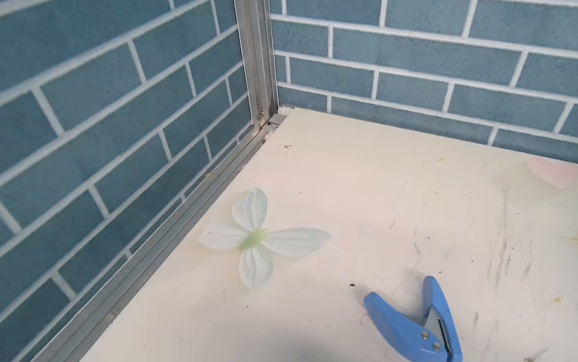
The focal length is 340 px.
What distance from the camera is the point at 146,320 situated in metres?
0.259

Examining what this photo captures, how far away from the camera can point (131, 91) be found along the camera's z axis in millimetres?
333

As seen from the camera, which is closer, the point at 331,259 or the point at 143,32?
the point at 331,259

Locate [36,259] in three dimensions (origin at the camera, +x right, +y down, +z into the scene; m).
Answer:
(-0.197, 0.059, 0.278)

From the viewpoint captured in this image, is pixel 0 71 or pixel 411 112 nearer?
pixel 0 71

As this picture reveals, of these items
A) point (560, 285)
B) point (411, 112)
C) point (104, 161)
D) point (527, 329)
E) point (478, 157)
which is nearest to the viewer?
point (527, 329)

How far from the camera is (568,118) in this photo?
368 millimetres

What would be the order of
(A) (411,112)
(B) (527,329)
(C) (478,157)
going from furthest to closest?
1. (A) (411,112)
2. (C) (478,157)
3. (B) (527,329)

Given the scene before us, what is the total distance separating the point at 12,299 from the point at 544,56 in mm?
526

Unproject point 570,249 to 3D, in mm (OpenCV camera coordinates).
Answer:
(246, 56, 274)

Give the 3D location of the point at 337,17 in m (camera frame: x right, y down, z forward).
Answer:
(0.062, -0.183, 0.435)

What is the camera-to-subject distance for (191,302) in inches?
10.52

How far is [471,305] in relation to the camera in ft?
0.800

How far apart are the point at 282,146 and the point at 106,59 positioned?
0.190 m

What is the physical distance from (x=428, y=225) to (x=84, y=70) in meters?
0.313

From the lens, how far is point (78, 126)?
0.291 meters

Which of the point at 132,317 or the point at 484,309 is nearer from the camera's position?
the point at 484,309

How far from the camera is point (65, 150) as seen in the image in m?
0.285

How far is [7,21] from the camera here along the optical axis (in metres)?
0.239

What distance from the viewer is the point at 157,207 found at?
1.276 ft

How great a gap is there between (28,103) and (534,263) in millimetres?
402

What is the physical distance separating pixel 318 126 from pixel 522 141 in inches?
9.96

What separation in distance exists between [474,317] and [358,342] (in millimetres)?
91
